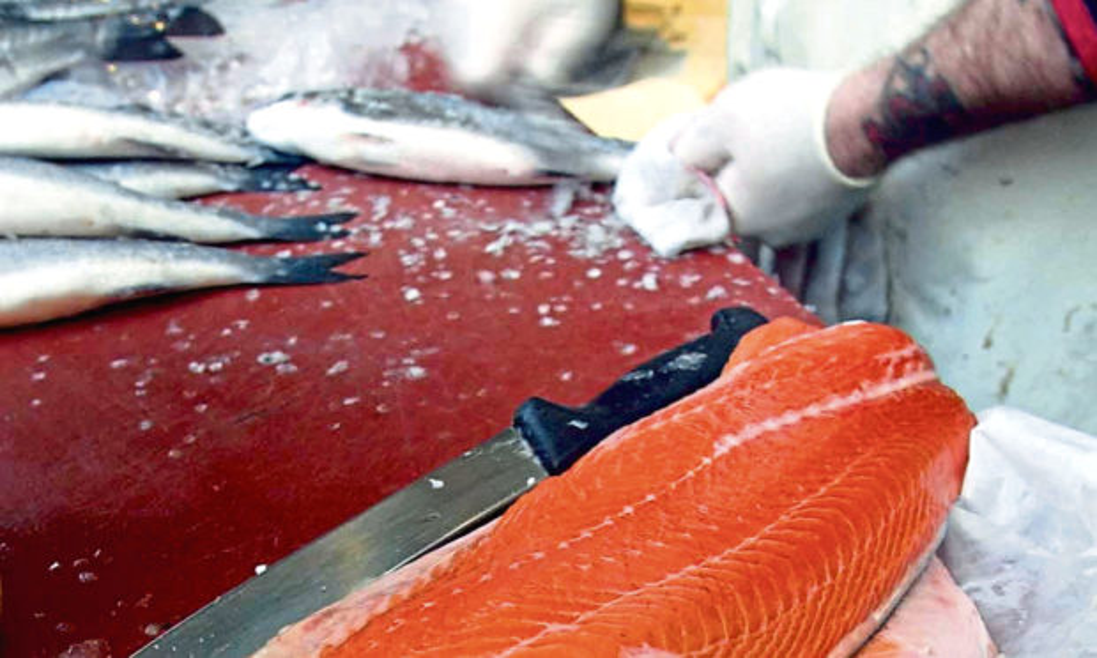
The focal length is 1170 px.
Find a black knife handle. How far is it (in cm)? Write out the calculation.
Pixel: (632, 393)
Edges: (533, 448), (765, 319)
Size in pixels = sqrt((765 - 533)**2 + (448 - 319)**2) = 265 px
Real size ~ 13.0 cm
Depth = focal length * real size / size in pixels = 1170 * 13.0 / 265 = 57.4 cm
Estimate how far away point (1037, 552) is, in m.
0.57
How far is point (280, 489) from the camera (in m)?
0.62
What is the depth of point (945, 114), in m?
0.73
